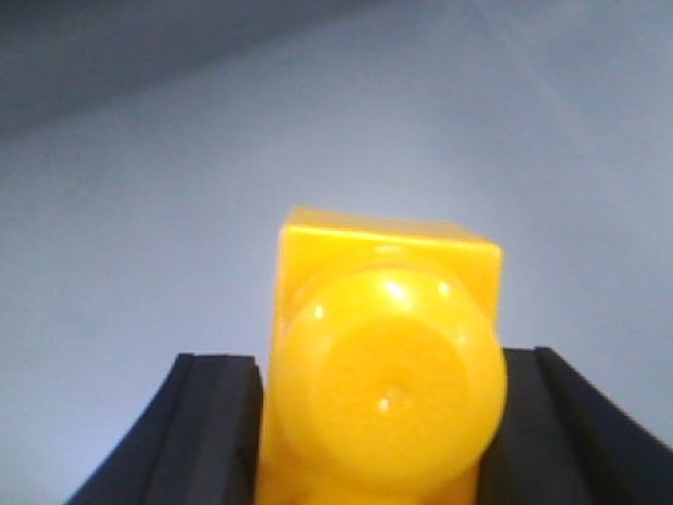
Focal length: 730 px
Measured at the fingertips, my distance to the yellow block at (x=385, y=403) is 1.2 inches.
